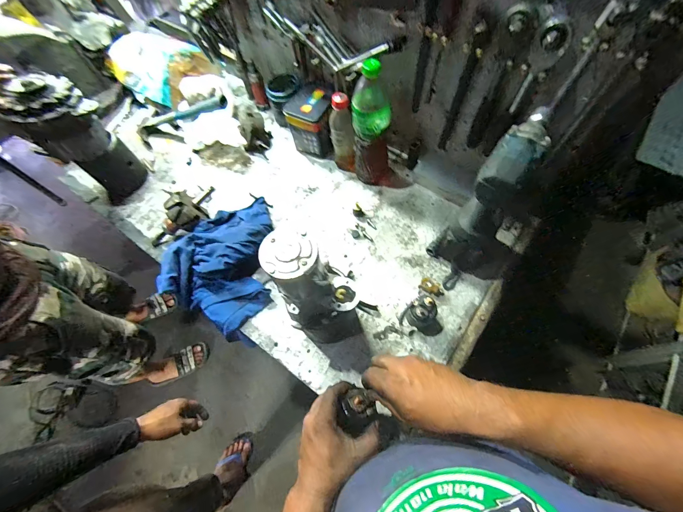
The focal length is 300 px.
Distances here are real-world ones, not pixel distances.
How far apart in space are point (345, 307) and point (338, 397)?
0.128 meters

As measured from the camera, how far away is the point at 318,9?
1.958 ft

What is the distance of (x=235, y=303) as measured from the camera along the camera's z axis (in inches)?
25.06

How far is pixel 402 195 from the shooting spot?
28.79 inches

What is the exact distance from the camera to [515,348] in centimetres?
165.9

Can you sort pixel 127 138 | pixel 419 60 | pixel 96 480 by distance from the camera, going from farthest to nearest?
pixel 96 480
pixel 127 138
pixel 419 60

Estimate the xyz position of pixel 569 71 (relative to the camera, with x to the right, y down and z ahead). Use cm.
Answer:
(31.6, -25.6, 41.9)

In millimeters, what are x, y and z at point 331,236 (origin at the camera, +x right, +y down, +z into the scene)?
(-23, -44, 686)

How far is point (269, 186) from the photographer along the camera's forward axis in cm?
77.4

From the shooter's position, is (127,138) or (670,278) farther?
(670,278)

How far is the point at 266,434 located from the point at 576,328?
1506 millimetres

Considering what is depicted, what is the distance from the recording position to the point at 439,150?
68.7 cm

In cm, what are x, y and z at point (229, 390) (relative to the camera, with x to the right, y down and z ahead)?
(-53.1, 64.0, 143.8)

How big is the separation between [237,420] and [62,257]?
95.6cm

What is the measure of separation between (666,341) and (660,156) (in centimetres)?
77.6

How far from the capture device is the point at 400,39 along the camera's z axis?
0.545 meters

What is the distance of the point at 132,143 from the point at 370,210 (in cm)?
72.6

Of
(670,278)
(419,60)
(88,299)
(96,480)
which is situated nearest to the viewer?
(419,60)

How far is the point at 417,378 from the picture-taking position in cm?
36.0

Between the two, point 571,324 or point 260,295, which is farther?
point 571,324

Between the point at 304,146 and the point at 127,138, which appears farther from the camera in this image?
the point at 127,138

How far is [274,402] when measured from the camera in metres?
1.438

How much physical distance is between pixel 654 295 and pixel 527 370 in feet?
2.108
